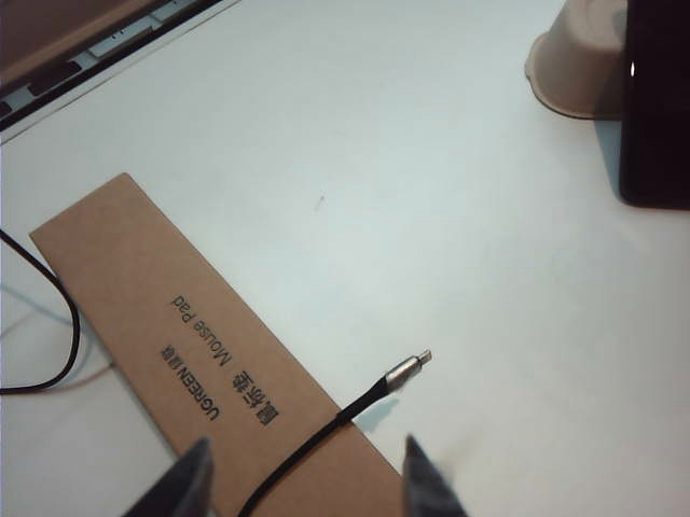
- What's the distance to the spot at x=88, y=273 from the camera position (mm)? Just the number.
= 271
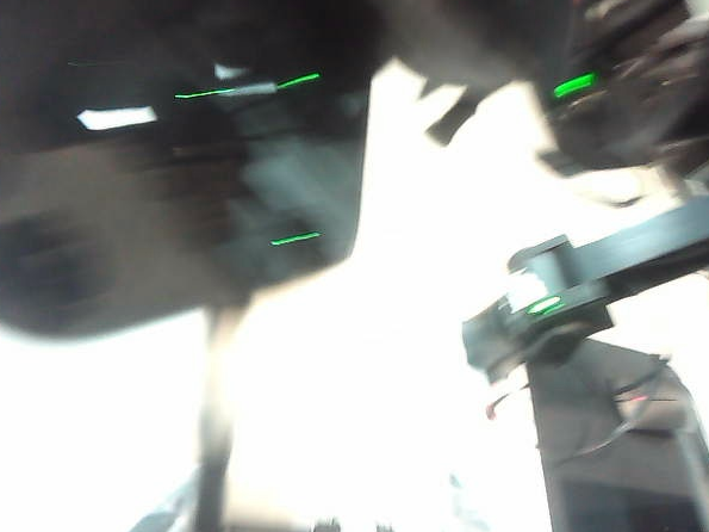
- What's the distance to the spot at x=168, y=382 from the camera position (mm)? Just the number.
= 337
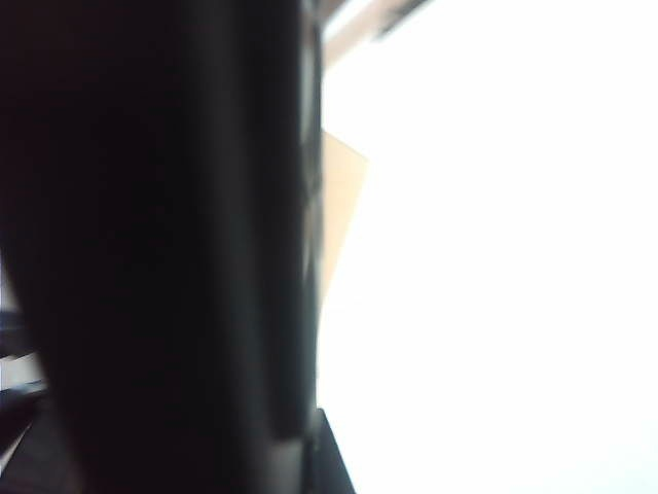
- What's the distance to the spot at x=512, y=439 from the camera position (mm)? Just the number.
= 215
